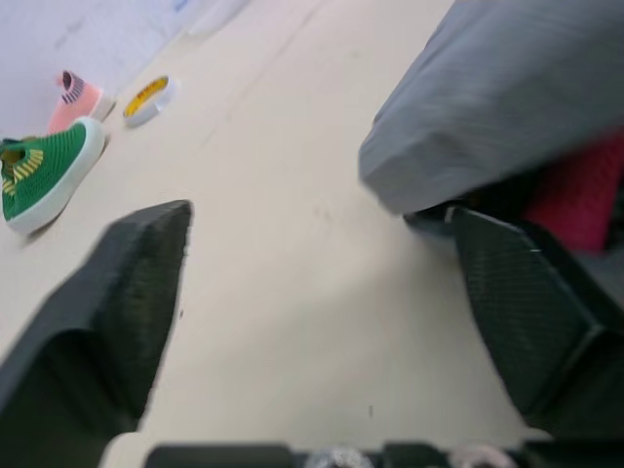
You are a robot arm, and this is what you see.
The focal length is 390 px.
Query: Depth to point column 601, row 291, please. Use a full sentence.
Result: The camera sees point column 601, row 291 at a depth of 6.2 cm.
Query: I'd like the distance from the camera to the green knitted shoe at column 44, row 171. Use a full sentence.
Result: The camera sees the green knitted shoe at column 44, row 171 at a depth of 40.7 cm.
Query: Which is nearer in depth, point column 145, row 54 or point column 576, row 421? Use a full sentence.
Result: Out of point column 145, row 54 and point column 576, row 421, closest to the camera is point column 576, row 421.
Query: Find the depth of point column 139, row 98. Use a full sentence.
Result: Point column 139, row 98 appears at a camera distance of 50.2 cm.
